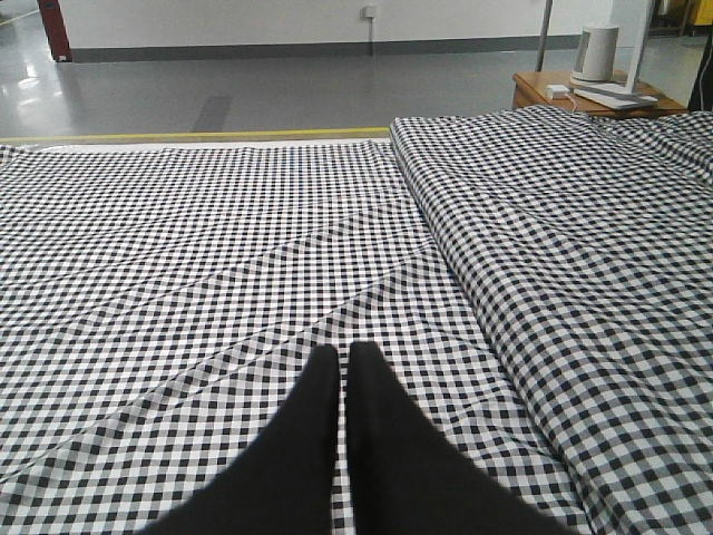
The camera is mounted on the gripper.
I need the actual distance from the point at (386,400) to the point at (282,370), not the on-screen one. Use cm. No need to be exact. 66cm.
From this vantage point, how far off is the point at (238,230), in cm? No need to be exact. 107cm.
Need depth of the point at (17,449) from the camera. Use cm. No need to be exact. 63cm.
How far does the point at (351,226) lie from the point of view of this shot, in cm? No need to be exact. 106cm.
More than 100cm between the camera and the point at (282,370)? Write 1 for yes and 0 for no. 0
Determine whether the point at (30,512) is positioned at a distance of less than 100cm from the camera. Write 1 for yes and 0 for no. 1
